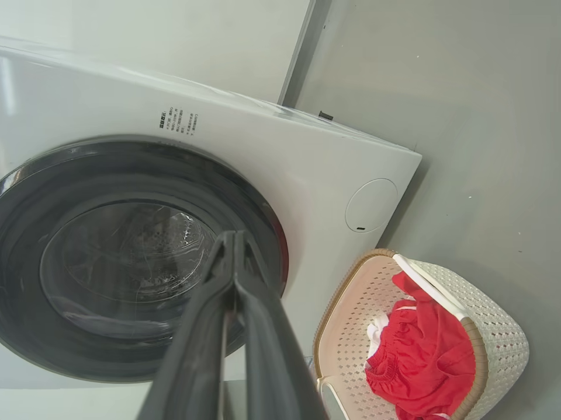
**Question:** What is the Euclidean distance between the basket located at (498,326) and the spot at (356,90)?
A: 114 centimetres B: 64 centimetres
**Answer:** B: 64 centimetres

**Question:** Can you tell how far the basket located at (498,326) is from the camera?
A: 70 centimetres B: 34 centimetres
**Answer:** B: 34 centimetres

**Question:** What's the z-distance of the spot at (196,238) from the camera?
A: 497 centimetres B: 50 centimetres C: 108 centimetres D: 231 centimetres
**Answer:** B: 50 centimetres

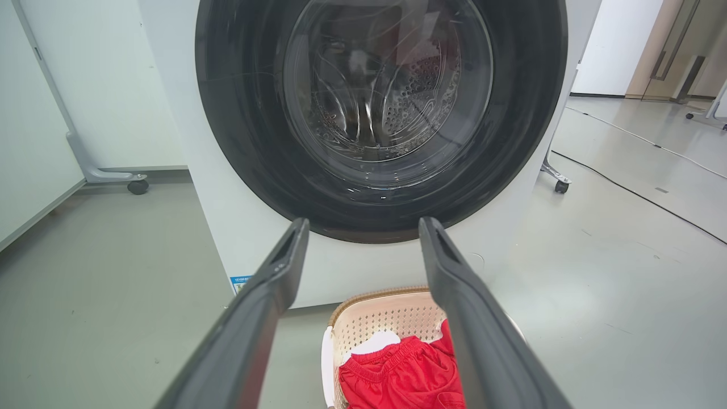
**Question:** What is the Euclidean distance between the basket located at (386,309) and the spot at (278,379)?
A: 115 centimetres B: 247 centimetres C: 25 centimetres D: 53 centimetres
**Answer:** C: 25 centimetres

**Question:** Can you tell how far the basket located at (386,309) is from the camera?
A: 162 centimetres B: 76 centimetres C: 52 centimetres D: 111 centimetres
**Answer:** C: 52 centimetres

**Question:** What's the z-distance of the spot at (360,165) from the camera?
A: 144 centimetres B: 82 centimetres C: 46 centimetres D: 26 centimetres
**Answer:** C: 46 centimetres

